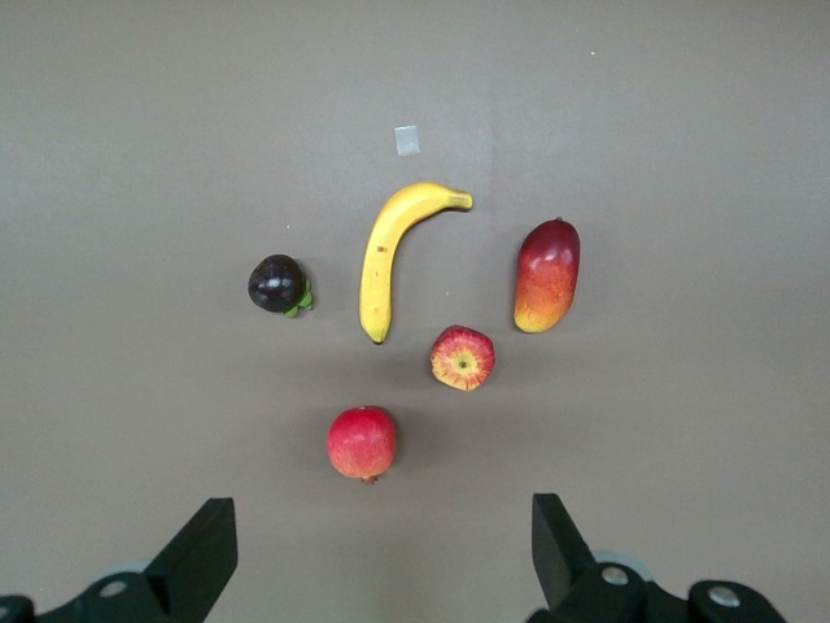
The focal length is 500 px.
[request] The gripper should point straight at the banana. How far must it move in each in-plane direction?
A) right: 0.007 m, up: 0.150 m
B) right: 0.007 m, down: 0.150 m
[reply] A
[request] What is the remaining forward travel for the fingers to reach the red round fruit?
A) 1.347 m
B) 0.703 m
C) 0.367 m
[reply] C
[request] To get my fingers lined up with the red round fruit, which way and how far do I move sideways?
A) right: 0.052 m
B) left: 0.052 m
[reply] B
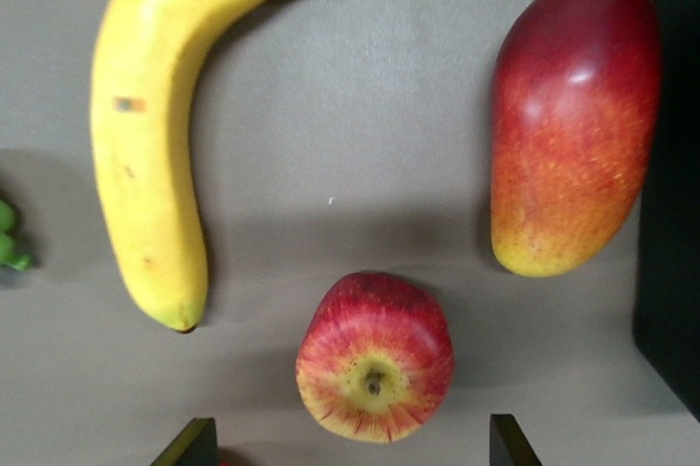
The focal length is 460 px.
[request] The gripper should point straight at the banana seen at 171,7. How far must it move in each in-plane direction?
A) left: 0.072 m, up: 0.154 m
B) right: 0.072 m, down: 0.154 m
C) left: 0.072 m, down: 0.154 m
D) right: 0.072 m, up: 0.154 m
[reply] A
[request] What is the remaining forward travel for the fingers to reach the banana seen at 171,7?
A) 0.051 m
B) 0.024 m
C) 0.105 m
[reply] B
[request] To get my fingers lined up with the apple seen at 375,359, which way and how far do I move sideways? (Unit: m)
[reply] Right: 0.006 m.
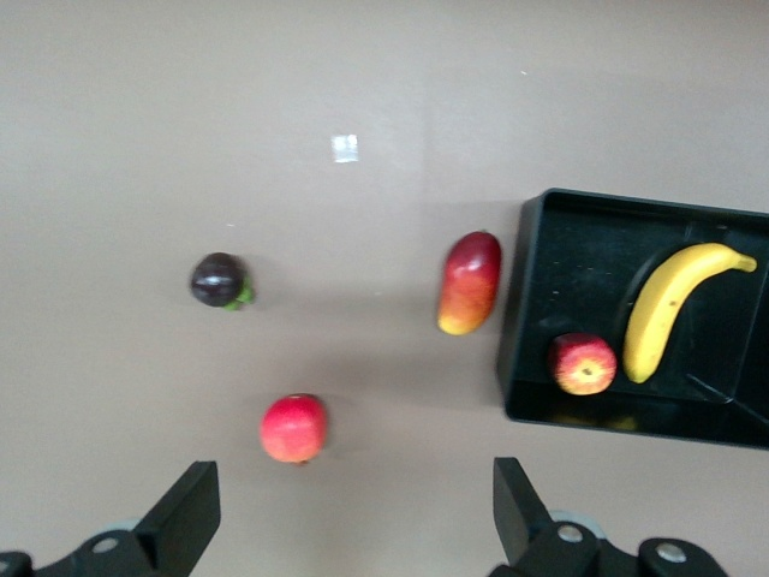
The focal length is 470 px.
[request] What is the remaining forward travel for the fingers to reach the apple seen at 580,360?
A) 0.167 m
B) 0.345 m
[reply] B
[request] To get my fingers lined up with the apple seen at 580,360, which way and how far do I move sideways?
A) right: 0.222 m
B) left: 0.222 m
[reply] A
